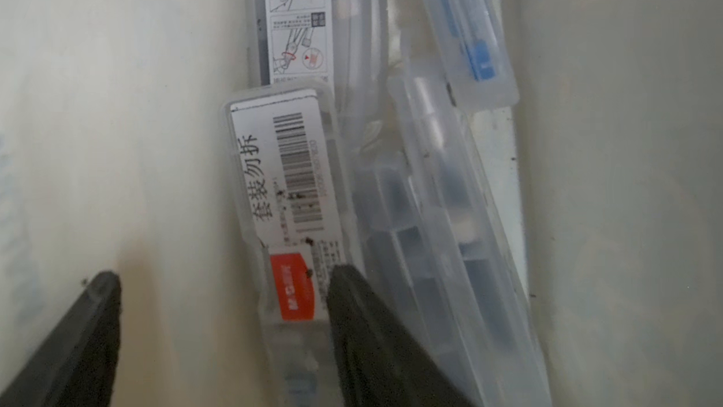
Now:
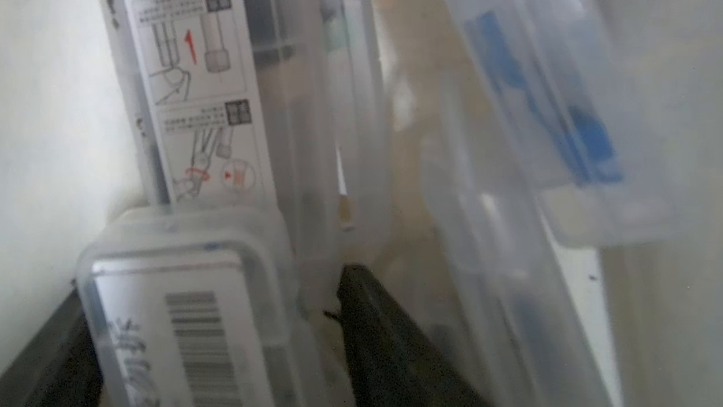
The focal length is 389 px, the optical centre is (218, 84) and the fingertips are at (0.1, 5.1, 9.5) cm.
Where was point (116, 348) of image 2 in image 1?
[241, 153]
